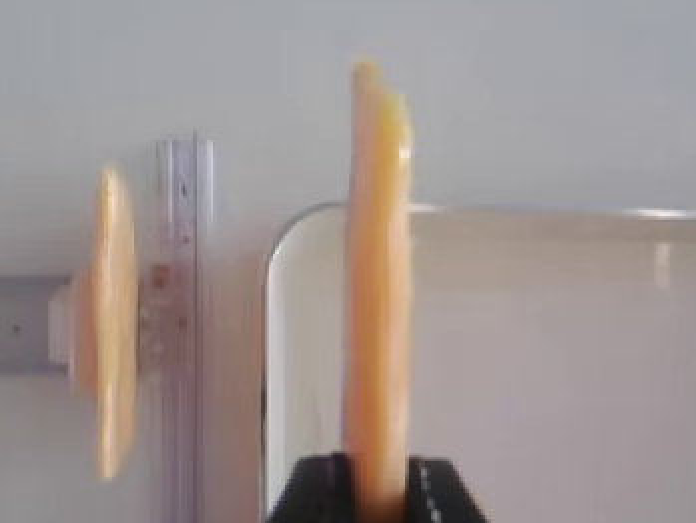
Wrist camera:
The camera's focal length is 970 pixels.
In camera coordinates, the surface at (463, 44) has a depth of 0.371 metres.
The picture puts the cream tray at (645, 436) at a depth of 0.381 metres.
The z-distance from the camera to the surface at (106, 306) is 0.257 metres.
The distance from the camera to the surface at (170, 448) is 0.350 metres.
The surface at (463, 44) and the cream tray at (645, 436) sit about 0.167 metres from each other.
